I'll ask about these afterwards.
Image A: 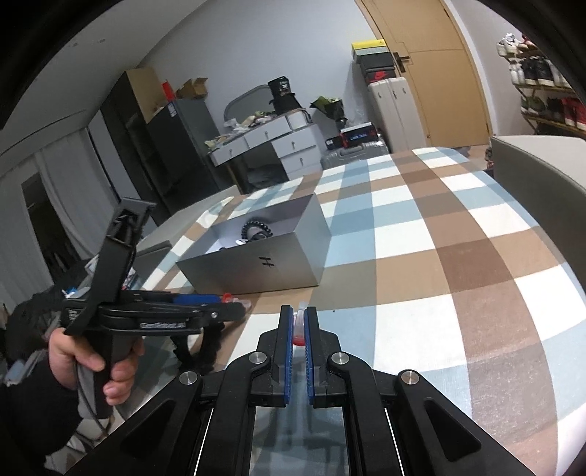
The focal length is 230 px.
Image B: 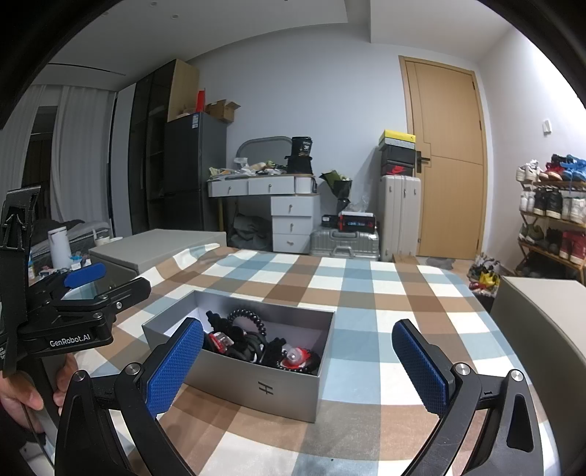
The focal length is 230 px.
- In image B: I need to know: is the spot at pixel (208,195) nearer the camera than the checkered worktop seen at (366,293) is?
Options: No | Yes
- No
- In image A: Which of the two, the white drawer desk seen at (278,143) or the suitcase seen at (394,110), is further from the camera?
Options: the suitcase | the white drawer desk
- the white drawer desk
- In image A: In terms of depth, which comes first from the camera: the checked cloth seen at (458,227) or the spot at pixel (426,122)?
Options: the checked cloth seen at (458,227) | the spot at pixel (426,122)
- the checked cloth seen at (458,227)
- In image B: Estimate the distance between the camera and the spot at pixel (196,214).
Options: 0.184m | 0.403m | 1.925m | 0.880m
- 1.925m
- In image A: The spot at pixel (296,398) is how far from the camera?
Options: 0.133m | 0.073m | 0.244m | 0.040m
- 0.133m
